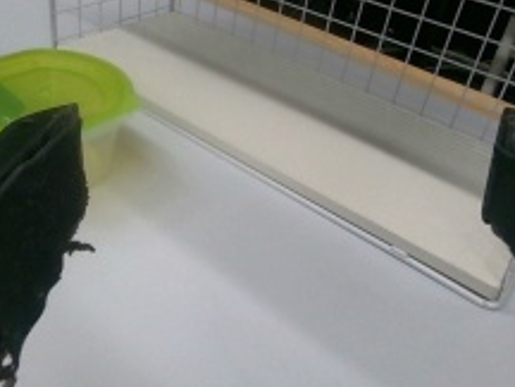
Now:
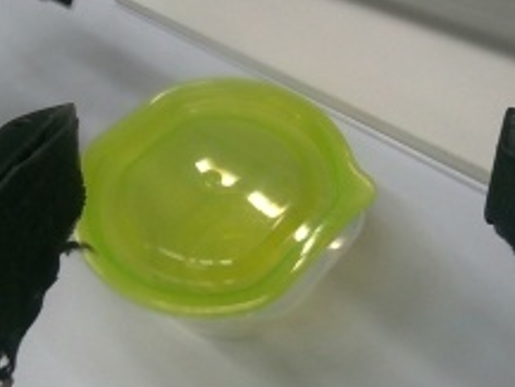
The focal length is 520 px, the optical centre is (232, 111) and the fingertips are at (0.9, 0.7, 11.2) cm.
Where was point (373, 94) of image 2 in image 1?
[258, 146]
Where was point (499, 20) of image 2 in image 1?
[348, 113]
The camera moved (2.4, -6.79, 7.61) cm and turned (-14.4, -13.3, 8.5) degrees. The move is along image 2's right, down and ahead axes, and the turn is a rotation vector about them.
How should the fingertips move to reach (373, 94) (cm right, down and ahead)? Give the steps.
Match in image 1: (258, 146)
Lens distortion: small
Without the rotation = (258, 146) rotated by (14.4, 13.3, -8.5) degrees = (380, -1)
Parallax in y = -1 - 94 = -95 px
Pixels from centre = -1 - 111 = -112 px
Depth = (focal length * move down - pixels from centre * move ahead) / parallax = (520 * (-6.79) - (-112) * 7.61) / (-95) = (-3530.8 - (-852.32)) / (-95) = -2678.48 / (-95) = 28.2 cm
Right of the camera = (x - centre x) * depth / focal length = (373 - 232) * 28.2 / 520 = 7.6 cm
Down from the camera = (y - centre y) * depth / focal length = (94 - 111) * 28.2 / 520 = -0.9 cm
From the fingertips = (right, down, depth) - fingertips = (7.6, -0.9, 28.2) - (0.9, 0.7, 11.2) = (6.7, -1.6, 17.0) cm
If I closed now, would that point be between the fingertips? no
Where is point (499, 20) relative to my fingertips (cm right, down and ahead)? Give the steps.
Match in image 1: (348, 113)
Lens distortion: small
Without the rotation = (348, 113) rotated by (14.4, 13.3, -8.5) degrees = (480, -56)
Parallax in y = -56 - 20 = -76 px
Pixels from centre = -56 - 111 = -167 px
Depth = (focal length * move down - pixels from centre * move ahead) / parallax = (520 * (-6.79) - (-167) * 7.61) / (-76) = (-3530.8 - (-1270.87)) / (-76) = -2259.93 / (-76) = 29.7 cm
Right of the camera = (x - centre x) * depth / focal length = (499 - 232) * 29.7 / 520 = 15.2 cm
Down from the camera = (y - centre y) * depth / focal length = (20 - 111) * 29.7 / 520 = -5.2 cm
From the fingertips = (right, down, depth) - fingertips = (15.2, -5.2, 29.7) - (0.9, 0.7, 11.2) = (14.3, -5.9, 18.5) cm
If I closed now, would that point be between the fingertips? no
